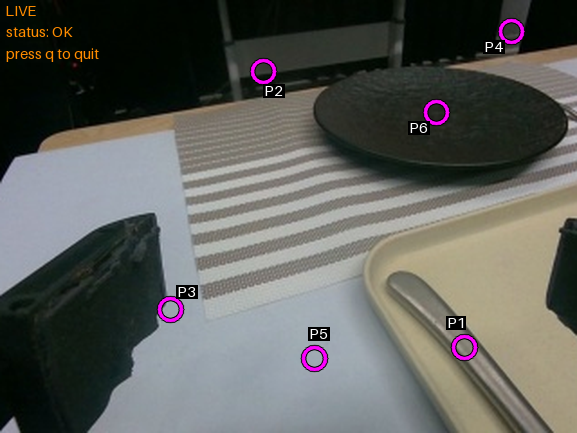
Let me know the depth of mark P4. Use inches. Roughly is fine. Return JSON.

{"value_in": 95}

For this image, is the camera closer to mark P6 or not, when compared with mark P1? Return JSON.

{"value": false}

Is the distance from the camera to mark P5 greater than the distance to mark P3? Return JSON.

{"value": false}

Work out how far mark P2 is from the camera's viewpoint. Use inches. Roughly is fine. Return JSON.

{"value_in": 67}

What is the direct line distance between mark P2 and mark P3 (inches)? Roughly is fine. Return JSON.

{"value_in": 65}

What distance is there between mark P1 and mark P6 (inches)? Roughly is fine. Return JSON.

{"value_in": 10}

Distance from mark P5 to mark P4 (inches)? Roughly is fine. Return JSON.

{"value_in": 116}

